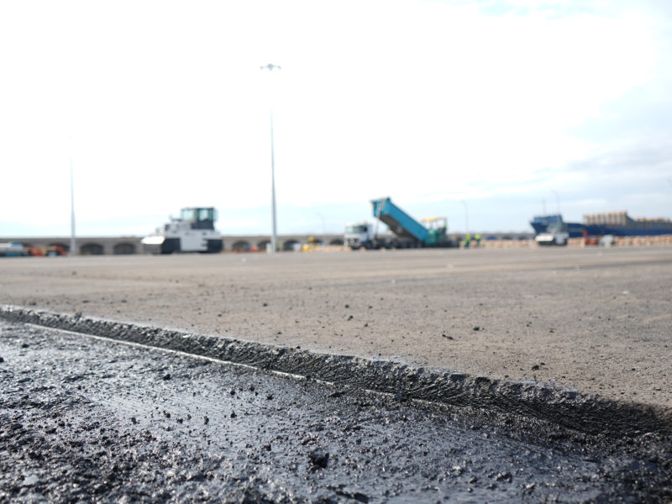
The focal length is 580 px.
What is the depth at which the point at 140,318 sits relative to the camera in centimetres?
604

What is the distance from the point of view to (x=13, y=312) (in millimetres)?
6992

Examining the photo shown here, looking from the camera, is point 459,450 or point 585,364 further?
point 585,364

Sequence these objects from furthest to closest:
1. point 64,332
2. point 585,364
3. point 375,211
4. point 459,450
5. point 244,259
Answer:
point 375,211 → point 244,259 → point 64,332 → point 585,364 → point 459,450

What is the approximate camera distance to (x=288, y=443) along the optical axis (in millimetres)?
2557

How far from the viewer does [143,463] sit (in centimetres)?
232

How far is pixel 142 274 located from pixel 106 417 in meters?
12.5

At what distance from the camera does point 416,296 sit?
8156 millimetres

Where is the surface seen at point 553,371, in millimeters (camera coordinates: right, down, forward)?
(1264, 694, 3375)

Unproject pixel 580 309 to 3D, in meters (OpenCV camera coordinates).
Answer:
(2.68, 0.63, 6.38)

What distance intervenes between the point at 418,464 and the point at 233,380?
1694 mm

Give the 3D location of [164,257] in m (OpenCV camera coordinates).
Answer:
(-9.32, 0.30, 31.56)

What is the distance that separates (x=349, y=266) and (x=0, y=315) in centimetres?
1177

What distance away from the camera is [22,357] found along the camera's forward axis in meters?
4.49

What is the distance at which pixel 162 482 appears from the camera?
2.16 meters

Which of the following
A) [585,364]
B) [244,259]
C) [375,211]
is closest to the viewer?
[585,364]

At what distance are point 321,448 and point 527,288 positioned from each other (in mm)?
7363

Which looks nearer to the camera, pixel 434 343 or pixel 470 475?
pixel 470 475

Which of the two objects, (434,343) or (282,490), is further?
(434,343)

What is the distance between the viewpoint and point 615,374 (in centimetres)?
329

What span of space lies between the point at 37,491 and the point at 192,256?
32108 millimetres

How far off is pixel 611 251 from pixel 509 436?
3077 centimetres

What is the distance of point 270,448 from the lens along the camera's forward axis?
2486mm
